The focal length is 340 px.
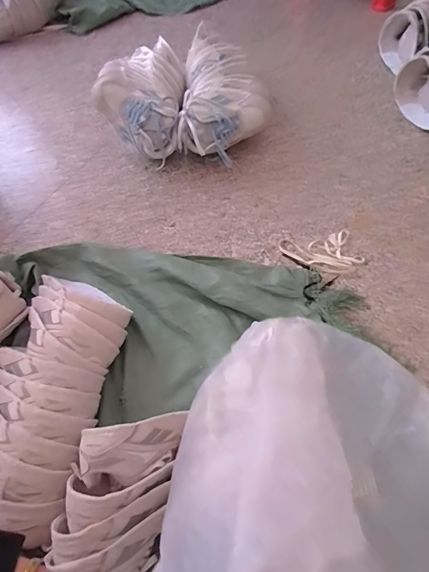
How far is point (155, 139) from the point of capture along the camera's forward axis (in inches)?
33.47

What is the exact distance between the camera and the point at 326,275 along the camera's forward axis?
0.78 meters

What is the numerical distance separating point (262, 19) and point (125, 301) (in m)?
1.35

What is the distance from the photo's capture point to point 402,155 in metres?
0.96

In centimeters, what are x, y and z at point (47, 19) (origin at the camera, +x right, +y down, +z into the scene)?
(-63.8, -101.9, 128.9)

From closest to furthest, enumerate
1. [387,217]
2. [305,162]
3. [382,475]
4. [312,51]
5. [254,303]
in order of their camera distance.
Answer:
[382,475], [254,303], [387,217], [305,162], [312,51]

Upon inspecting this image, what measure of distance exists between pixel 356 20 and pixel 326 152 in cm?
90.1

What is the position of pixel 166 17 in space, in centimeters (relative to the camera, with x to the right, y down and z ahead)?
(-19.7, -110.1, 138.4)

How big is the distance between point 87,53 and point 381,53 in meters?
1.04

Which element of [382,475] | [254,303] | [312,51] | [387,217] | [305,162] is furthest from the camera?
[312,51]

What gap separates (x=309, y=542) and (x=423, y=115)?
1.15 m

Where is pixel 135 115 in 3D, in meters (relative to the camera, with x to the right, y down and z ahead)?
(-0.198, -0.426, 0.843)

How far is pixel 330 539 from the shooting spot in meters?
0.31

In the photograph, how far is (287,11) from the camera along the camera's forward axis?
142.7cm

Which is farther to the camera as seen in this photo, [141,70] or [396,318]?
[141,70]

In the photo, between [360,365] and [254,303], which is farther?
[254,303]

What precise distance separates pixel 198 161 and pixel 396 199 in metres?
0.55

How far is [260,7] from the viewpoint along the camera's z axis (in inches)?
56.23

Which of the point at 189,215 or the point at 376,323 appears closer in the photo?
the point at 376,323

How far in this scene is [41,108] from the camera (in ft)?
3.54

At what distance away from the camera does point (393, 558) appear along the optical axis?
0.50 metres

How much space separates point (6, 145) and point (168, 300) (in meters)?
0.71

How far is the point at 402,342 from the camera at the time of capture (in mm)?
701
